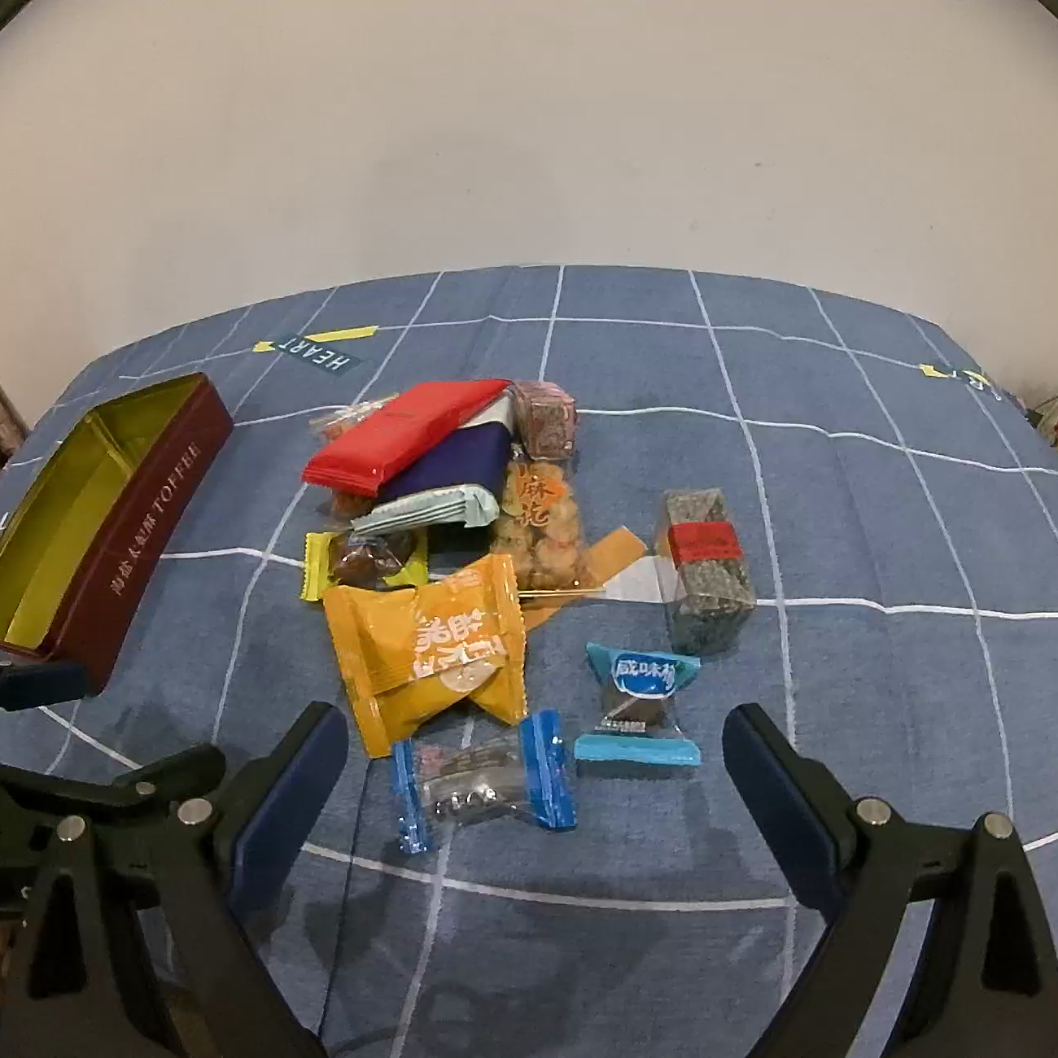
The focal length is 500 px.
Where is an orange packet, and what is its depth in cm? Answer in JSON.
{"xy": [417, 652], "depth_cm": 17.1}
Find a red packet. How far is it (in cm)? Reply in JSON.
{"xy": [377, 449], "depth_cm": 22.3}
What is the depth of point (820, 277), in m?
0.387
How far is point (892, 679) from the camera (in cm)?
17.4
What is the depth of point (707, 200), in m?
0.359
